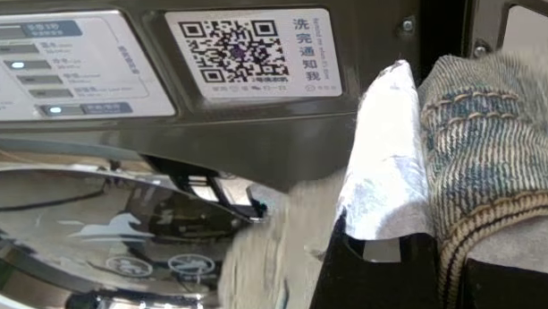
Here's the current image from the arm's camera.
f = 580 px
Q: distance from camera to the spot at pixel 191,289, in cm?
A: Approximately 80.4 centimetres.
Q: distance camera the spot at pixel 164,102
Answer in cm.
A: It's roughly 42.2 centimetres from the lens.
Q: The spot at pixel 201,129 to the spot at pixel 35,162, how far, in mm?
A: Somewhere around 180 millimetres.
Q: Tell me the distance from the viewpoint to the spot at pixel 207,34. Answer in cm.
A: Maybe 36.3 centimetres.
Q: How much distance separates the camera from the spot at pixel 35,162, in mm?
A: It's roughly 548 millimetres from the lens.
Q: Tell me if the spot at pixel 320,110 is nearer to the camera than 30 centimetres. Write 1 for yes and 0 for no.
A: 0
